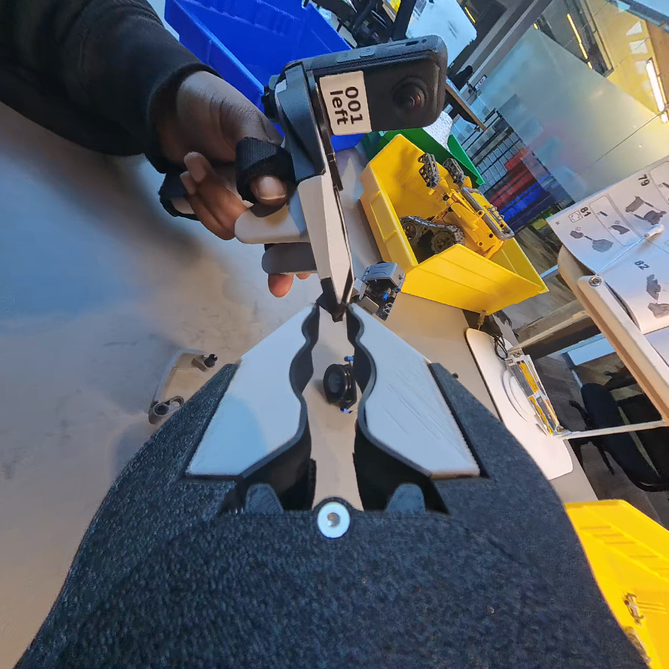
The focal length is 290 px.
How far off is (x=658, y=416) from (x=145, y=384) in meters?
2.461

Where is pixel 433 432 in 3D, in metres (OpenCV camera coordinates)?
(0.025, 0.025, 0.072)

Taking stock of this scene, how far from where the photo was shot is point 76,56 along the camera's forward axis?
18.8cm

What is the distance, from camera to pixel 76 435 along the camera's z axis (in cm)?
14.2

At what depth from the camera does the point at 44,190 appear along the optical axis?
0.625 feet

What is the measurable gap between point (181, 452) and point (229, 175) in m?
0.189

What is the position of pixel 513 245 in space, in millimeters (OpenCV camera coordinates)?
(330, -163, 523)

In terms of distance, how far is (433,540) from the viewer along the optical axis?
49 millimetres

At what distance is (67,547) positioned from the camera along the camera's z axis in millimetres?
124

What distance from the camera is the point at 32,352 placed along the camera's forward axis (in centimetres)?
14.8

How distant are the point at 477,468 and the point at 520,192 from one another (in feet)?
18.440

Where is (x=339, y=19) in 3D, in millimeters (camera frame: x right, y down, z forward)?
(35, -1891, 1724)

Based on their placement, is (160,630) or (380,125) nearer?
(160,630)

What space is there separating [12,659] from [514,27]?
23.519ft

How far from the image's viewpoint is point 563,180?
3756 mm

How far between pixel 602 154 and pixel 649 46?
4.270 feet

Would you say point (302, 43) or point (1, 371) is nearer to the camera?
point (1, 371)

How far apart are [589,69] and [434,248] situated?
18.317ft

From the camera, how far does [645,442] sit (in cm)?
161.9

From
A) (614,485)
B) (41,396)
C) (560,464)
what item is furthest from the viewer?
(614,485)

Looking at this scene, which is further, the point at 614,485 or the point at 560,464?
the point at 614,485

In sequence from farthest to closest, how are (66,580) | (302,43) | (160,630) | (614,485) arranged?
(614,485) > (302,43) > (66,580) > (160,630)

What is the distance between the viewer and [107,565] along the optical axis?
0.162 feet
